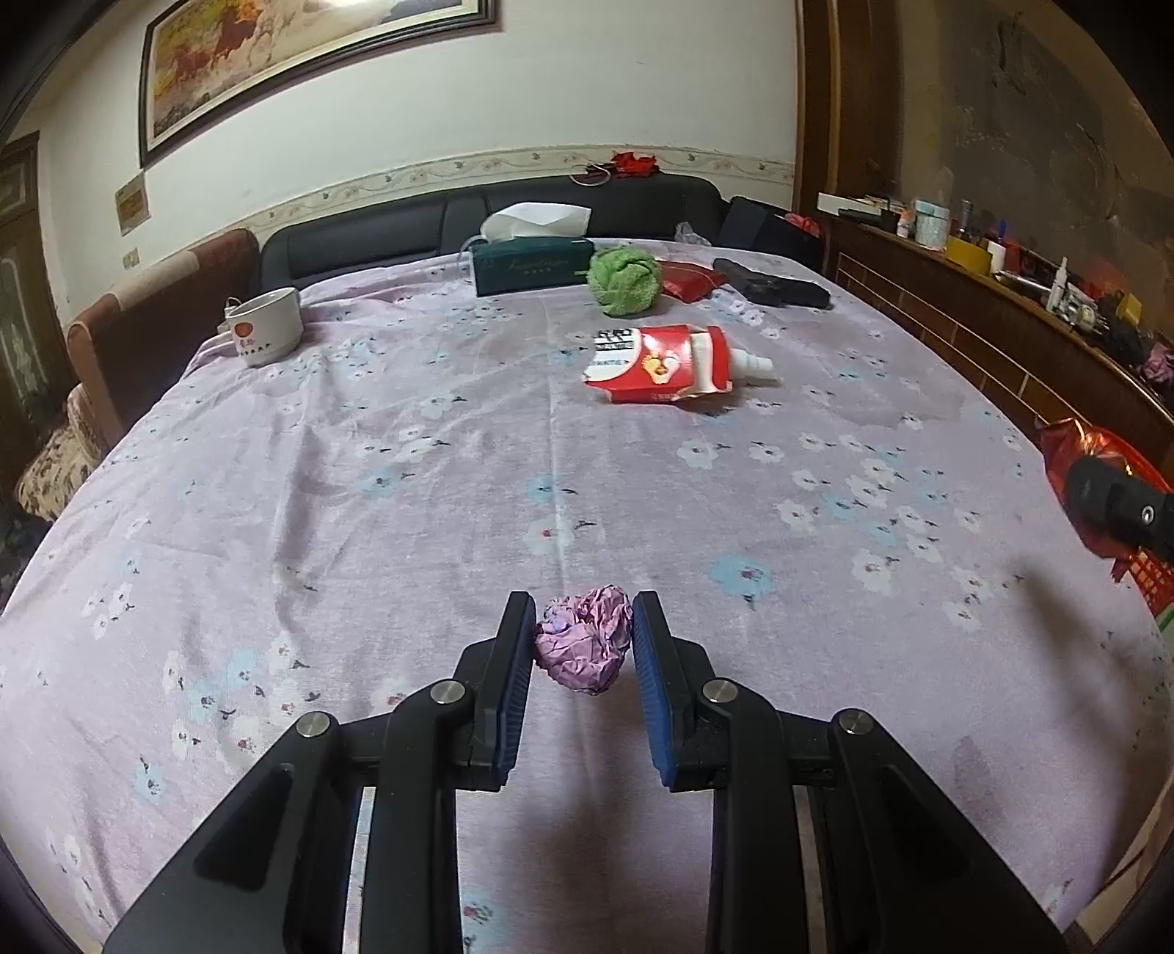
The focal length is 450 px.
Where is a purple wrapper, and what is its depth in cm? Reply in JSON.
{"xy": [585, 634], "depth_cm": 10.3}
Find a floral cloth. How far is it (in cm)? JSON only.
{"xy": [303, 534], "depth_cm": 19.1}
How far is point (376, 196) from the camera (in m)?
1.38
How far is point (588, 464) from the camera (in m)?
0.23
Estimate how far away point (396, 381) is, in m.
0.32
